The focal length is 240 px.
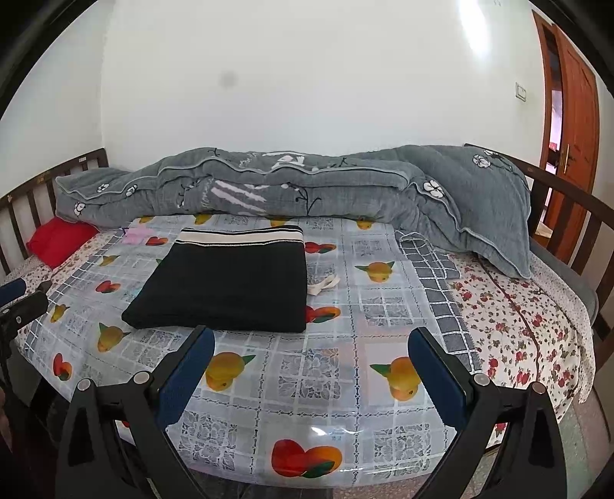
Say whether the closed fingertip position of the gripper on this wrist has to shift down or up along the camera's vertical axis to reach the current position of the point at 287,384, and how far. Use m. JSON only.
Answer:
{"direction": "down", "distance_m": 0.122}

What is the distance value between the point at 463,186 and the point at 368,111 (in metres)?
0.48

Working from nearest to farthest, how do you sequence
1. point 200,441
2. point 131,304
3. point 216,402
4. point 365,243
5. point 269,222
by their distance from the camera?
point 200,441 < point 216,402 < point 131,304 < point 365,243 < point 269,222

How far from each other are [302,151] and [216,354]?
80.8 cm

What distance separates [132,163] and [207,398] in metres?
1.23

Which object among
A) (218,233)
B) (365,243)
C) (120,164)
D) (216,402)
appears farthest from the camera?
(120,164)

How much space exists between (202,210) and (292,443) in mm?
687

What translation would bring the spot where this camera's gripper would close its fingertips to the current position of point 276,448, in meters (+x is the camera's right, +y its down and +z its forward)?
(-0.041, 0.179, 0.079)

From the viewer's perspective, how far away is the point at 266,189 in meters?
0.64

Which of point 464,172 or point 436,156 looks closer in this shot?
point 464,172

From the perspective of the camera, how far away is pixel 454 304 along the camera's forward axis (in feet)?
1.26

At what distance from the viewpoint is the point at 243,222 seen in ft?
2.19

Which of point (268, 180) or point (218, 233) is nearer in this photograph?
point (218, 233)

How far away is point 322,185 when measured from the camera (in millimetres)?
617

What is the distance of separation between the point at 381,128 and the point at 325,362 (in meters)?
0.87

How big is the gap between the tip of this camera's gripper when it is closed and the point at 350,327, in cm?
24.2

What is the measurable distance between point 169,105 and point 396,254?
1116 mm

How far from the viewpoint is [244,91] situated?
2.441 ft

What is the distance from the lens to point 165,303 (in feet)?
1.15

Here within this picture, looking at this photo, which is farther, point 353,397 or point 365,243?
point 365,243

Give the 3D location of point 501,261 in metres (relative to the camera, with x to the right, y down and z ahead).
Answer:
(0.479, 0.002, 0.453)

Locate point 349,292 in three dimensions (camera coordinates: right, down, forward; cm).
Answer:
(7.1, 5.7, 43.1)

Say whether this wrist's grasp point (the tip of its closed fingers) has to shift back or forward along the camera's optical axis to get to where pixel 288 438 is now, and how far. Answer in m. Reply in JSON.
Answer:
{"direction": "forward", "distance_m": 0.090}

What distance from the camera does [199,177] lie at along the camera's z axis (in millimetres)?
701

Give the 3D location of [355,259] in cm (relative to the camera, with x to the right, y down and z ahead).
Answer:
(10.4, -0.5, 53.6)

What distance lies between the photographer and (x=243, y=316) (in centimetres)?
34.2

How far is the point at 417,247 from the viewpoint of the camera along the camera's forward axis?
0.59 meters
